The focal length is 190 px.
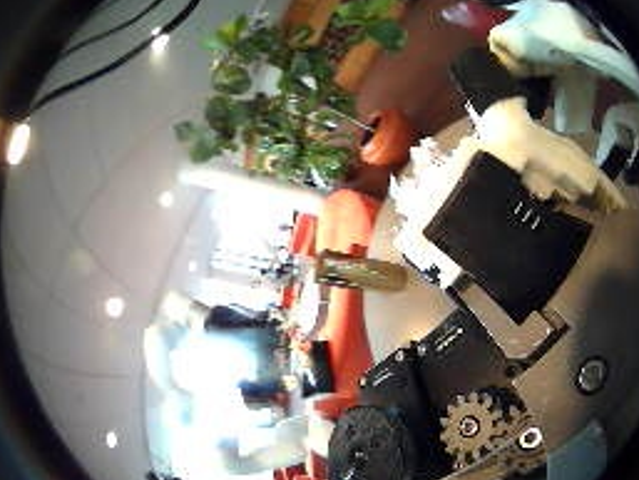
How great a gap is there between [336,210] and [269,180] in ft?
4.575

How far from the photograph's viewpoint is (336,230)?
2.254m

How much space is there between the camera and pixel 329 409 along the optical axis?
1.253 meters

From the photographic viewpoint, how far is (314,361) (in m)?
1.124

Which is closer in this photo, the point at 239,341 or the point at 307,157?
the point at 239,341

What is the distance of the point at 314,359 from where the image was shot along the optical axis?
1139mm

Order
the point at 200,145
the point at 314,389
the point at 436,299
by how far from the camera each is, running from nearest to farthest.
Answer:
1. the point at 436,299
2. the point at 314,389
3. the point at 200,145

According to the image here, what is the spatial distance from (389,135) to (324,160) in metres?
0.969

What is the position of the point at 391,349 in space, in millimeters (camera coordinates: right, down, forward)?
(229, 361, 527)

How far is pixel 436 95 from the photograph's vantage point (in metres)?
1.451

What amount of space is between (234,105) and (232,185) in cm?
191.6

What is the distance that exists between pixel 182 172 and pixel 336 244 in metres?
2.795

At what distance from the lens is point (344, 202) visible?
224.9 cm

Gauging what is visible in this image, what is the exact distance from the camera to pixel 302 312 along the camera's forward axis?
274.6 centimetres

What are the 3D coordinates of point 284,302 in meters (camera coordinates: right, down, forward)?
(-0.765, 1.326, 3.898)

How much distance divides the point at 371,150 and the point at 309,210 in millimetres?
1899

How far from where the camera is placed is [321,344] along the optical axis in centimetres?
124.5

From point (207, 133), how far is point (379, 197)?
6.239ft

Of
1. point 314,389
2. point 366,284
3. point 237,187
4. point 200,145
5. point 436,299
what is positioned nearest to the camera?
point 436,299

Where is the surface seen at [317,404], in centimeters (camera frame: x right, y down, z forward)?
(-6.2, 139.5, 126.5)

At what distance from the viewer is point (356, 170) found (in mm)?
3144

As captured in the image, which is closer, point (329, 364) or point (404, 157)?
point (329, 364)

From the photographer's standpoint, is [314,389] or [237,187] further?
[237,187]
